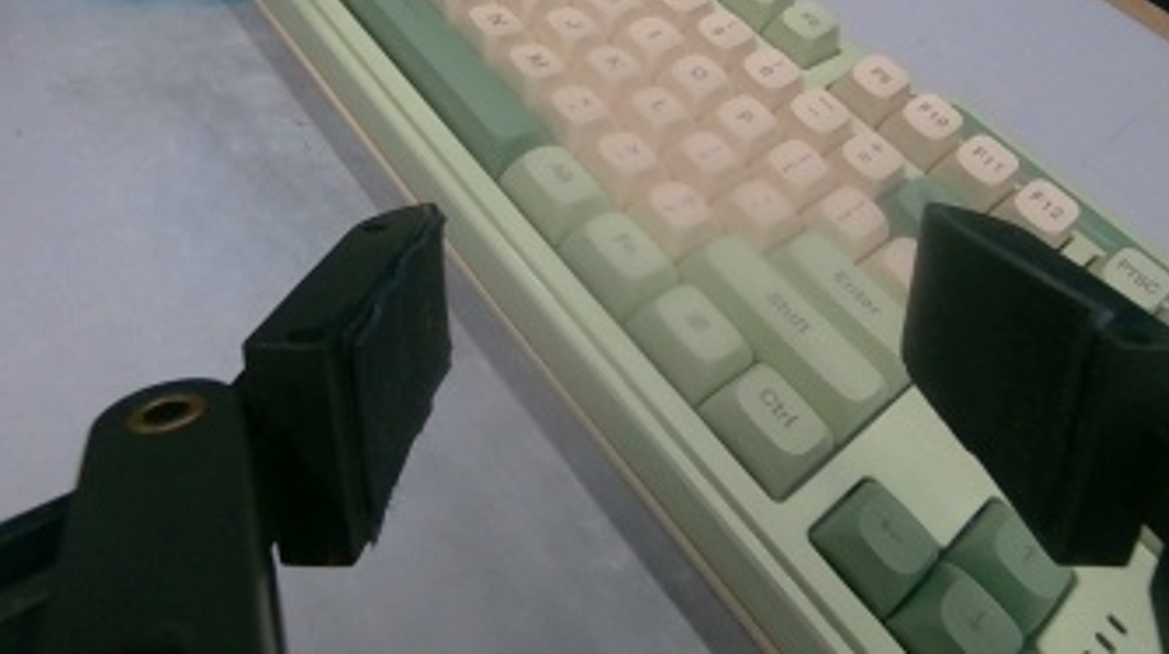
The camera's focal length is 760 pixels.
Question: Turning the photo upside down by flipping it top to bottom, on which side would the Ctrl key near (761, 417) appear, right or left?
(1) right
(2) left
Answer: 1

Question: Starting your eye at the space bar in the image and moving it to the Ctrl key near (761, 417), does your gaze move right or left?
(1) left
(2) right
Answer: 2

